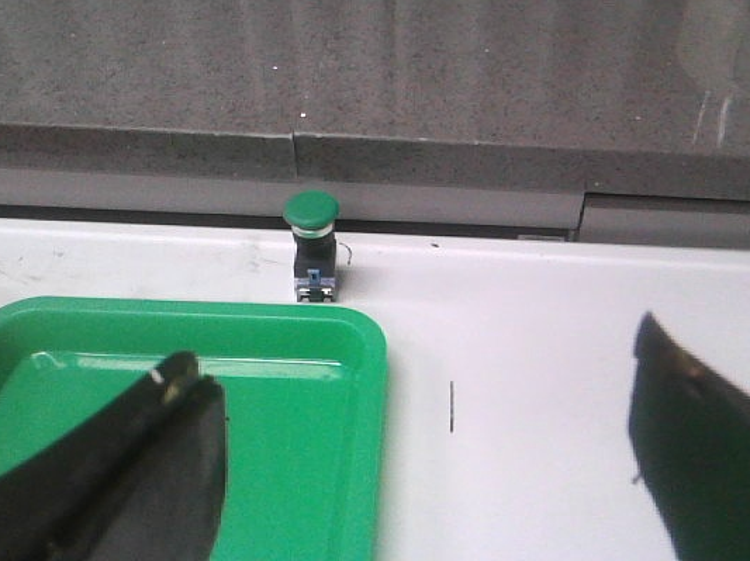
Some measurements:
sideways move to the green cap: left 7.3 cm
distance from camera to the green cap: 47.9 cm
